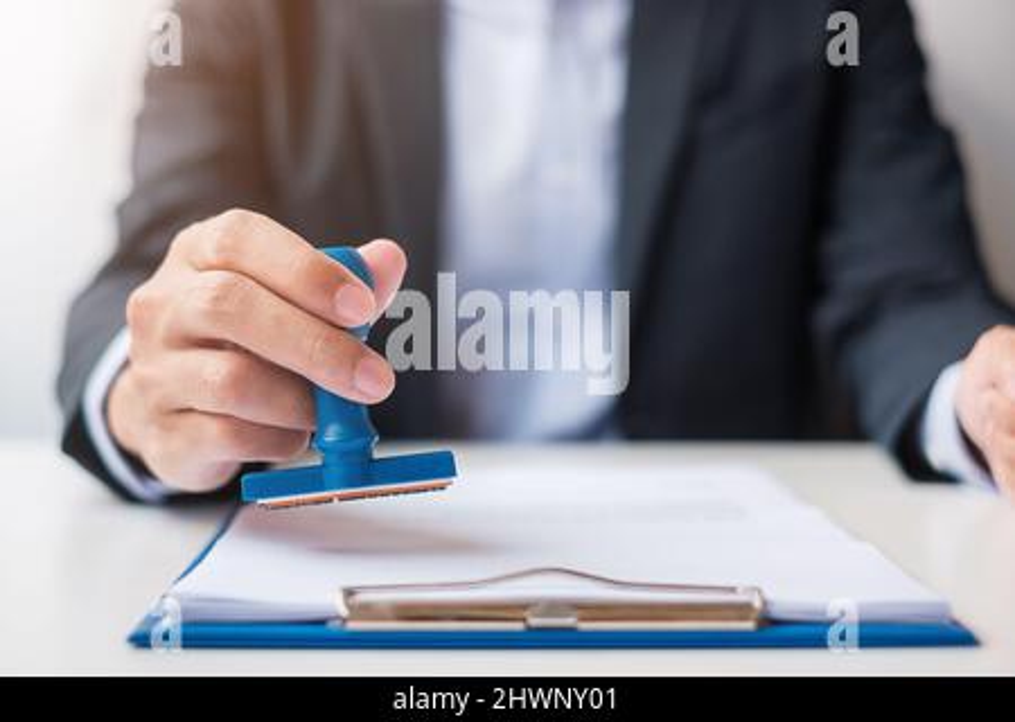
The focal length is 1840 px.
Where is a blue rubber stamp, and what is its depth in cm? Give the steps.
Position in the image: (348, 450)
Endpoints: (339, 499), (357, 251)
Size in pixels = √((357 − 339)² + (499 − 251)²) = 249 px
True size ≈ 7.3 cm
Depth = focal length × true size ÷ size in pixels = 1840 × 7.3 ÷ 249 = 53.9 cm
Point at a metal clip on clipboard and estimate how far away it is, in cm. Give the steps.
Position in the image: (551, 605)
Endpoints: (339, 605), (763, 605)
Size in pixels = 763 − 339 = 424 px
True size ≈ 11.4 cm
Depth = focal length × true size ÷ size in pixels = 1840 × 11.4 ÷ 424 = 49.5 cm
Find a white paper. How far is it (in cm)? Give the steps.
Position in the image: (558, 538)
Endpoints: (172, 592), (930, 592)
Size in pixels = 930 − 172 = 758 px
True size ≈ 23.4 cm
Depth = focal length × true size ÷ size in pixels = 1840 × 23.4 ÷ 758 = 56.8 cm
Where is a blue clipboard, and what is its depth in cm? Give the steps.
Position in the image: (535, 637)
Endpoints: (136, 630), (975, 637)
Size in pixels = √((975 − 136)² + (637 − 630)²) = 839 px
True size ≈ 22.3 cm
Depth = focal length × true size ÷ size in pixels = 1840 × 22.3 ÷ 839 = 48.9 cm
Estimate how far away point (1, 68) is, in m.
0.848
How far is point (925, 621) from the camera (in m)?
0.502
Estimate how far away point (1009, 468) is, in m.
0.641
